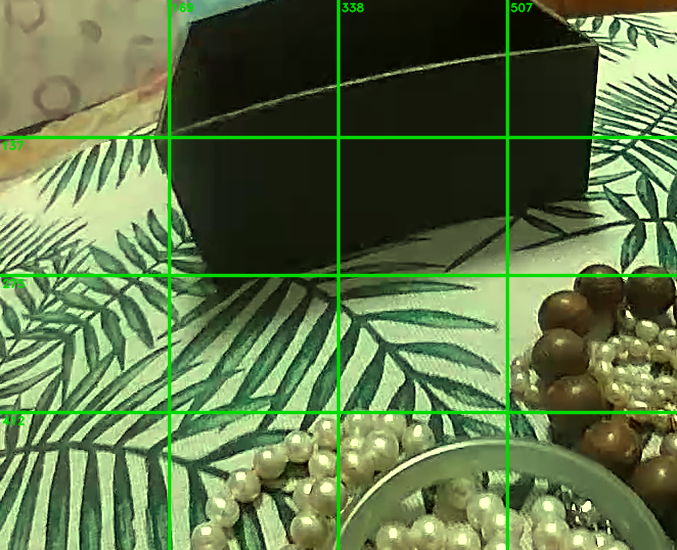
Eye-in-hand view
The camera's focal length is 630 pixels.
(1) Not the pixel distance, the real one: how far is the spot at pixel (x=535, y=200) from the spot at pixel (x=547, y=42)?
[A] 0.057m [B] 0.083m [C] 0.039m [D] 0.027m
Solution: A
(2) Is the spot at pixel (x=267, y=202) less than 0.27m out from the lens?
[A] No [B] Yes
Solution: B
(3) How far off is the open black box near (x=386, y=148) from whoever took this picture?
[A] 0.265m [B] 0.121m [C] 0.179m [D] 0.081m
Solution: C
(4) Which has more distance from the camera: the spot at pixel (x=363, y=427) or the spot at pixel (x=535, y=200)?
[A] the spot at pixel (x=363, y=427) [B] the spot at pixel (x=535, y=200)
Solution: B
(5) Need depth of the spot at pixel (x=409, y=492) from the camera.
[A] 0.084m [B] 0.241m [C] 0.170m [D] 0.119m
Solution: D
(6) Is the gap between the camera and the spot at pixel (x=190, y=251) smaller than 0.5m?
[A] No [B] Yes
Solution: B
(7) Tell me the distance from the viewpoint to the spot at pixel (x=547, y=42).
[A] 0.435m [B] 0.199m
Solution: B
